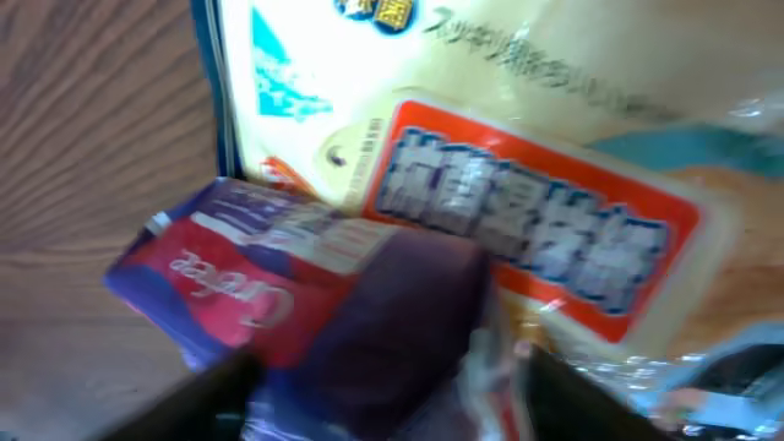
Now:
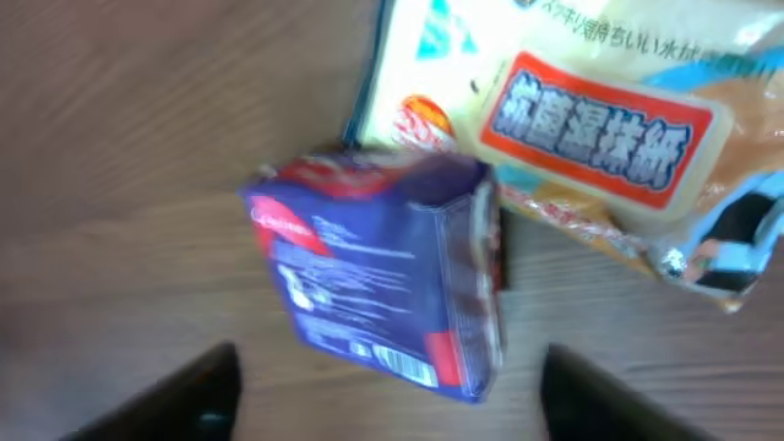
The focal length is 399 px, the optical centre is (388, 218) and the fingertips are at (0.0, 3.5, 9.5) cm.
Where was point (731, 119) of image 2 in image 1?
[732, 226]
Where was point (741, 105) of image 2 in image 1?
[751, 207]
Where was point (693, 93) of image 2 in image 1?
[673, 176]
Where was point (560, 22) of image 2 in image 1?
[463, 49]
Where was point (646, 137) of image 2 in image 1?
[599, 233]
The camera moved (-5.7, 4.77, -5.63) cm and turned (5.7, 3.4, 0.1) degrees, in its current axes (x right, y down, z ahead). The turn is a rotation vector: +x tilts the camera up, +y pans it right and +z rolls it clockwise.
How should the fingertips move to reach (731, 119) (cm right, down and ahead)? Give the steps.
Match in image 1: (732, 226)
Lens distortion: small
With the camera's turn undone = (732, 226) rotated by (-5.7, -3.4, -0.1) degrees = (695, 264)
Parallax in y = 264 - 119 = 145 px
Pixels from centre = 264 - 218 = 46 px
Depth = (focal length * move down - pixels from centre * move ahead) / parallax = (399 * 4.77 - 46 * (-5.63)) / 145 = (1903.23 - (-258.98)) / 145 = 2162.21 / 145 = 14.9 cm
Right of the camera ~ 13.0 cm
Down from the camera ~ -3.8 cm
Offset = (right, down, depth) - fingertips = (13.0, -3.8, 14.9) - (0.0, 3.5, 9.5) = (13.0, -7.3, 5.4) cm
Would the fingertips close on that exact spot? no
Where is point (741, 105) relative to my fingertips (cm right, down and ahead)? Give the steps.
Match in image 1: (751, 207)
Lens distortion: small
With the camera's turn undone = (751, 207) rotated by (-5.7, -3.4, -0.1) degrees = (711, 246)
Parallax in y = 246 - 105 = 141 px
Pixels from centre = 246 - 218 = 28 px
Depth = (focal length * move down - pixels from centre * move ahead) / parallax = (399 * 4.77 - 28 * (-5.63)) / 141 = (1903.23 - (-157.64)) / 141 = 2060.87 / 141 = 14.6 cm
Right of the camera ~ 13.1 cm
Down from the camera ~ -4.2 cm
Offset = (right, down, depth) - fingertips = (13.1, -4.2, 14.6) - (0.0, 3.5, 9.5) = (13.1, -7.7, 5.1) cm
Would the fingertips close on that exact spot? no
